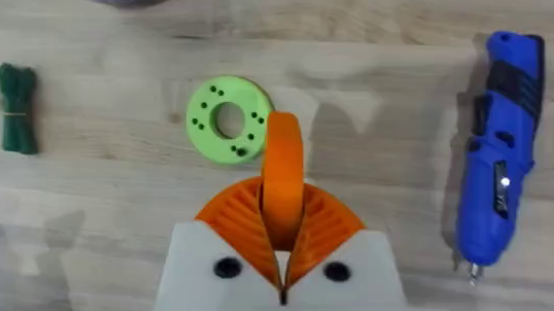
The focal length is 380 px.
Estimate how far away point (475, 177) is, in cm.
33.2
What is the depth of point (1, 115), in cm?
44.1
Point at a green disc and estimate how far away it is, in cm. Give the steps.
Position in the image: (226, 89)
Edge pixels: (218, 161), (236, 78)
Apparent size = sqrt((236 - 218)^2 + (161 - 78)^2) = 85 px
Physical size ≈ 8.6 cm
Depth = focal length * physical size / apparent size = 380 * 8.6 / 85 = 38.4 cm
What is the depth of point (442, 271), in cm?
38.1
